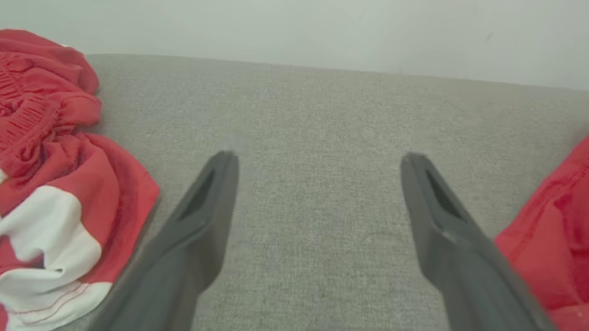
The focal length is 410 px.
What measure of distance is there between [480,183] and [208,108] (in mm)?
212

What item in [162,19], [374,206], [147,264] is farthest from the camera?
[162,19]

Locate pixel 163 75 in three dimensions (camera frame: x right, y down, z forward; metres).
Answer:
(-0.124, -0.086, 0.388)

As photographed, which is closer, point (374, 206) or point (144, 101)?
point (374, 206)

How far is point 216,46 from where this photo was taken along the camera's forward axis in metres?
0.608

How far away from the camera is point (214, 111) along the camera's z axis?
33.0 cm

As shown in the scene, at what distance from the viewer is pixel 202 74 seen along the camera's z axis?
39.4 cm

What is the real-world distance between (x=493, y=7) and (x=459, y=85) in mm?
247

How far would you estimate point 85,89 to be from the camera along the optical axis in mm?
341

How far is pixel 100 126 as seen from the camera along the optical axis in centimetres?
31.1

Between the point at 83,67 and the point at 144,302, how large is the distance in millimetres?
331

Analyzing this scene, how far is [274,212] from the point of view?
0.239m

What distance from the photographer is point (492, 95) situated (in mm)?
375

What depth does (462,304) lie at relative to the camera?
72 mm

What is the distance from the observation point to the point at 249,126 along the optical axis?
31.0 cm

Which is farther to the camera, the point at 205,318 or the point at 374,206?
the point at 374,206

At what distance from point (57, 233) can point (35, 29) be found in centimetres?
55.9

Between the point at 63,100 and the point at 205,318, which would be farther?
the point at 63,100

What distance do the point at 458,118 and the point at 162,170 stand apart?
235 mm

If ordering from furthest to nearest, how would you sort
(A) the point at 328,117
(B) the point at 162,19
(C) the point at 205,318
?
(B) the point at 162,19 > (A) the point at 328,117 > (C) the point at 205,318

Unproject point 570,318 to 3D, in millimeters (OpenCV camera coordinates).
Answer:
(95, 53, 137)

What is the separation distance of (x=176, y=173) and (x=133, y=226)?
58mm

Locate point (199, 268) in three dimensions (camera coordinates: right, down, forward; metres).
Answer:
(-0.019, 0.020, 0.082)
